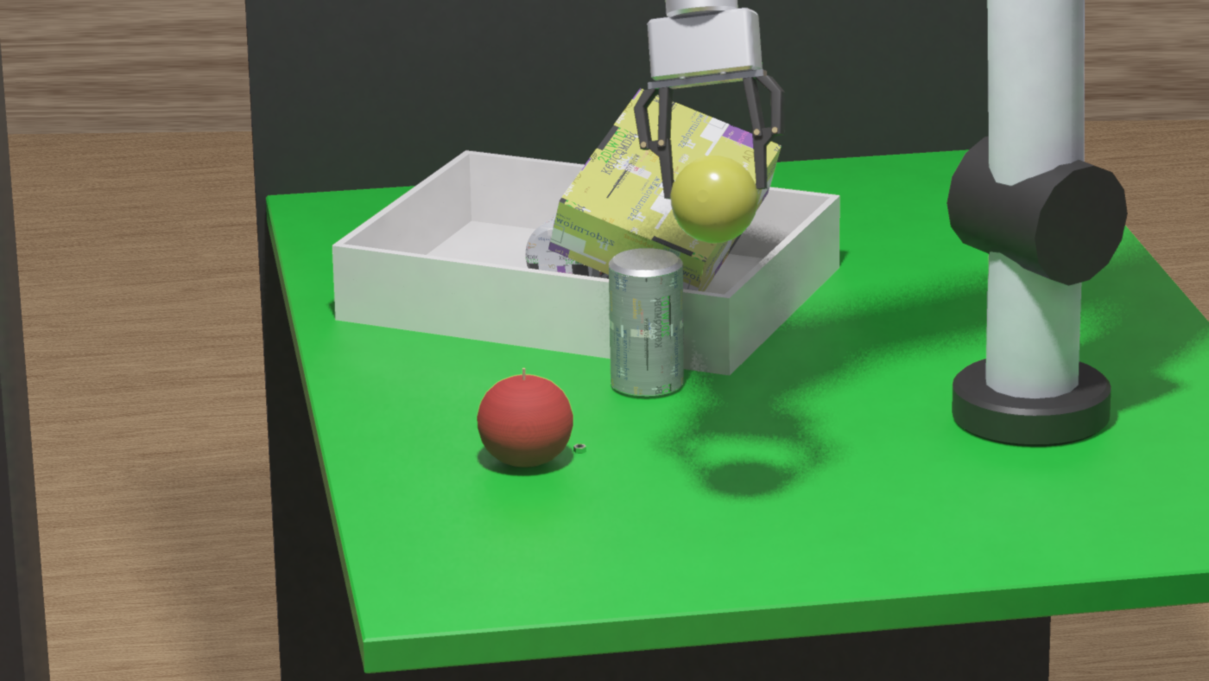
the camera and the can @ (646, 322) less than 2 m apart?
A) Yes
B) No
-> B)
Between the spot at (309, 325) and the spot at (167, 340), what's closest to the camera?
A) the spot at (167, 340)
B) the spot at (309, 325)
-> B)
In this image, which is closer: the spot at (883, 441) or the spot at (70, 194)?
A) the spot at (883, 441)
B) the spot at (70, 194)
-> A)
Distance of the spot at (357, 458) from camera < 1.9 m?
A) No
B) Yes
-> A)
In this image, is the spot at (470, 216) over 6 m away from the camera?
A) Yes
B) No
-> B)
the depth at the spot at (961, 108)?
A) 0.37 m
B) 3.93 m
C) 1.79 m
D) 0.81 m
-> B)
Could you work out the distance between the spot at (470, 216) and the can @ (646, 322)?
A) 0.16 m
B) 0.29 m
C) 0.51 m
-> C)
